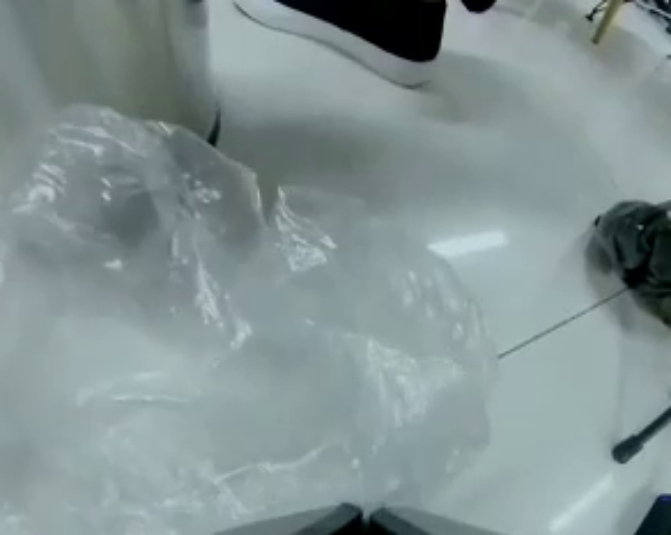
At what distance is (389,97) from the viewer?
1.284 feet

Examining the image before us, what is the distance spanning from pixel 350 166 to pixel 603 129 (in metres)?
0.493

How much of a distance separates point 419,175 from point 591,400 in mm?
294

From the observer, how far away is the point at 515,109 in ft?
1.460

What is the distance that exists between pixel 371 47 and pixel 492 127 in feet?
0.575

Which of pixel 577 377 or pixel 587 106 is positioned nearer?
pixel 577 377

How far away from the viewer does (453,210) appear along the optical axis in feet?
1.119

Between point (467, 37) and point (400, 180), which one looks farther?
point (467, 37)

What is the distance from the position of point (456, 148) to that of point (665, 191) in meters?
0.471

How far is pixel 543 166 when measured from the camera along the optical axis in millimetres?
408

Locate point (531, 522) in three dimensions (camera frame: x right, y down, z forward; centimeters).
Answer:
(17.4, 21.8, 22.3)

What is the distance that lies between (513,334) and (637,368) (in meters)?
0.196

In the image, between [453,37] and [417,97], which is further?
[453,37]

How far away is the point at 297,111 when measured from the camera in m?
0.353

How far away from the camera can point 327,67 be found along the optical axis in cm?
39.2

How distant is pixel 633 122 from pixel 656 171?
122 millimetres

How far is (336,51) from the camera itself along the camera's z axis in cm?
40.8

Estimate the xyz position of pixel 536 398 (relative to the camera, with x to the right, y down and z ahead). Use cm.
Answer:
(18.8, 11.6, 27.6)

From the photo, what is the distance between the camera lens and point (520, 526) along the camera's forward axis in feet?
0.721

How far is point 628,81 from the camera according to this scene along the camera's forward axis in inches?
25.89

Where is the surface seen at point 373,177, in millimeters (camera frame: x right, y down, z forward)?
(35, -86, 335)
